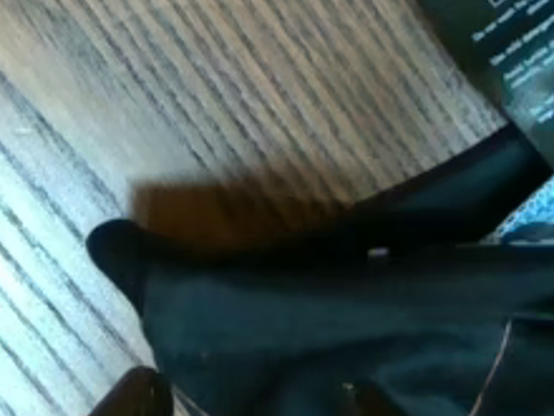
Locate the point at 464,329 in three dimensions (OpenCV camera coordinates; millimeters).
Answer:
(32, 20, 145)

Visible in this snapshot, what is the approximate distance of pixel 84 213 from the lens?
0.149 meters

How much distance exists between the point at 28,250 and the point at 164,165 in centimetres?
3.1

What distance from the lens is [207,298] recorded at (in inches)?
5.74

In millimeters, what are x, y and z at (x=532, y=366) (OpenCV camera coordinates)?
(44, 27, 147)

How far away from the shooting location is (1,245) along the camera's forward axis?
0.502ft

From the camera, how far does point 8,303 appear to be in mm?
157

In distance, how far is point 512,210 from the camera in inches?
5.50

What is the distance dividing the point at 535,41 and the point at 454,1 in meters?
0.014

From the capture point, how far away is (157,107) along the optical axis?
141 millimetres

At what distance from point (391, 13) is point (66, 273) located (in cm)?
7.6

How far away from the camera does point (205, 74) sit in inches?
5.46

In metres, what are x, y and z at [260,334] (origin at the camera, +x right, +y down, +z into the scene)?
(-0.003, 0.022, 0.146)

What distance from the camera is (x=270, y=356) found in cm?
14.9

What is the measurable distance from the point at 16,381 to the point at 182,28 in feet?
0.254

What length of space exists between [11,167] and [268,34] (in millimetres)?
53

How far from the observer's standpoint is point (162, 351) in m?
0.153
